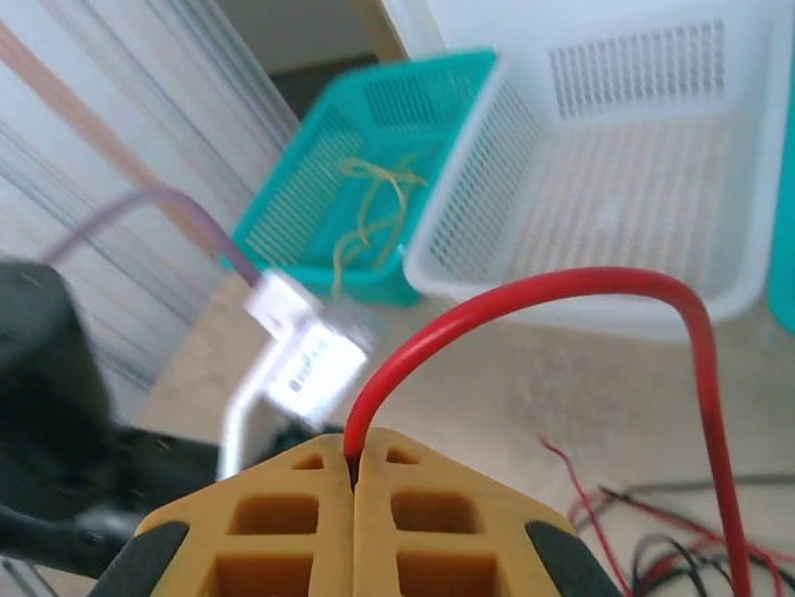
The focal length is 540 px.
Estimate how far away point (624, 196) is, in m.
0.538
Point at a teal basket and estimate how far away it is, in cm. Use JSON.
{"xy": [382, 114], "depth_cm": 79.0}
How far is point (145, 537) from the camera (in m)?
0.061
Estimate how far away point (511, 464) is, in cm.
44.0
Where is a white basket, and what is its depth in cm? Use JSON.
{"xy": [620, 144], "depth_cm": 58.3}
